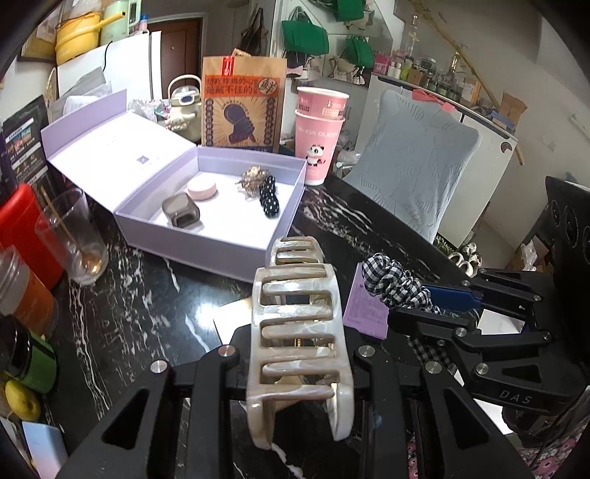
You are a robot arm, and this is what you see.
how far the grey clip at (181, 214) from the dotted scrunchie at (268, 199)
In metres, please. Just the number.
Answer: 0.127
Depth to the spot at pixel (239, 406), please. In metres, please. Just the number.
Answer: 0.159
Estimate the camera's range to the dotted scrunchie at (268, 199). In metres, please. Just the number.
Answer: 0.328
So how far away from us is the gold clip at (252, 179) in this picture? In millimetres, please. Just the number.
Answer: 346
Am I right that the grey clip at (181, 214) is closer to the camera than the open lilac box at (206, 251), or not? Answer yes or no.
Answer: No.
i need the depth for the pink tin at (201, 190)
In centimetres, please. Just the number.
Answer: 33.0
